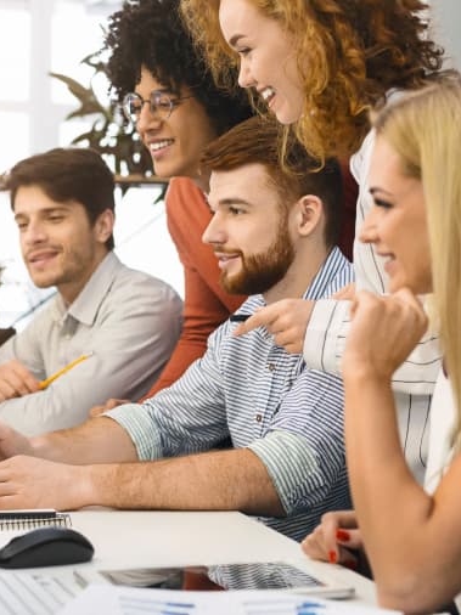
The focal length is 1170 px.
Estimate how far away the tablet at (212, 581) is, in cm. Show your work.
Edge pixels: (101, 575), (352, 588)
Actual size ≈ 26.3 cm
Size in the image = sqrt((352 - 101)^2 + (588 - 575)^2) = 251 px
Distance = focal length * actual size / size in the image = 1170 * 26.3 / 251 = 122.6 cm
